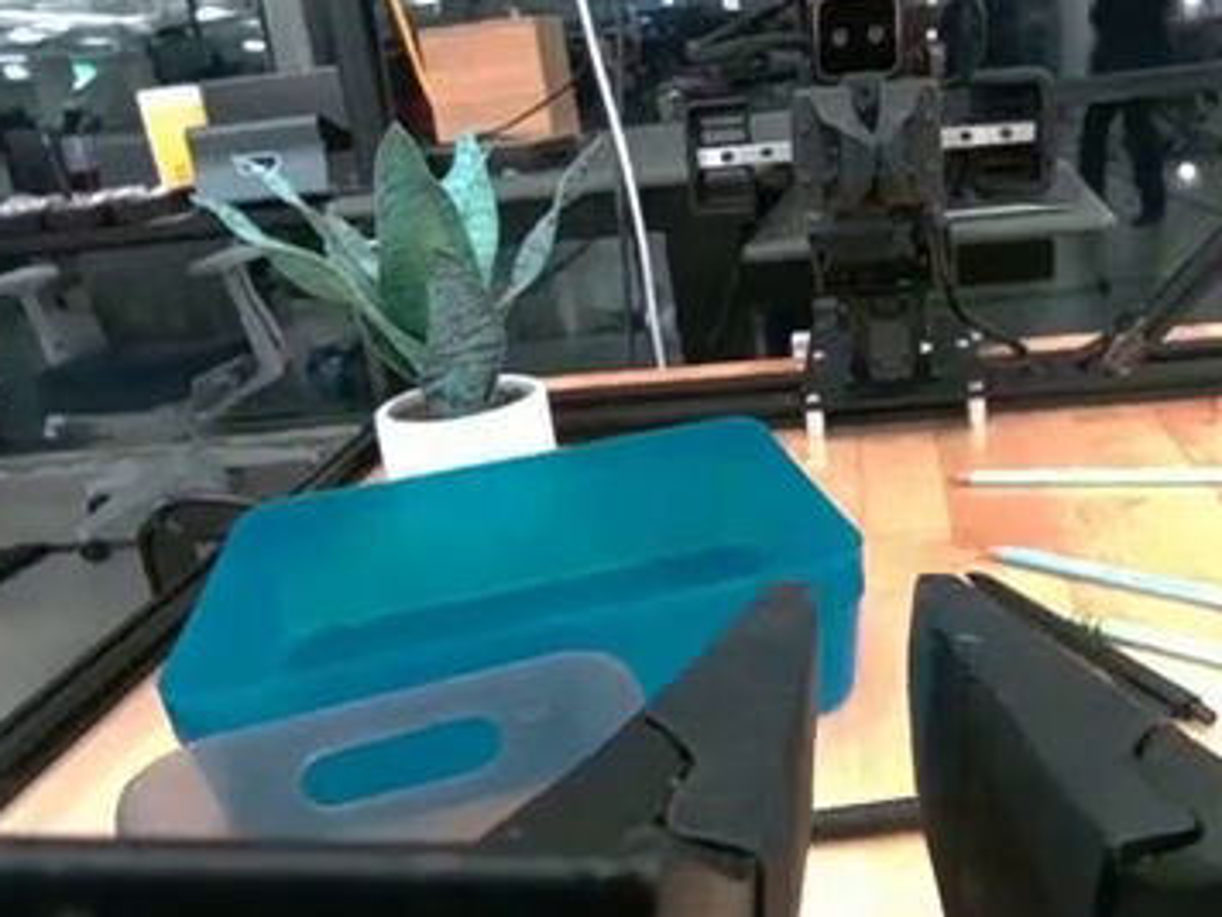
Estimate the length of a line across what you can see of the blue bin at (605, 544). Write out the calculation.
Actual span ≈ 27.2 cm
Edge pixels: (203, 592), (861, 560)
Apparent span = √((861 − 203)² + (592 − 560)²) = 659 px
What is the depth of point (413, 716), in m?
0.324
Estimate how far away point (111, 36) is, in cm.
288.0
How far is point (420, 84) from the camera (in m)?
1.330
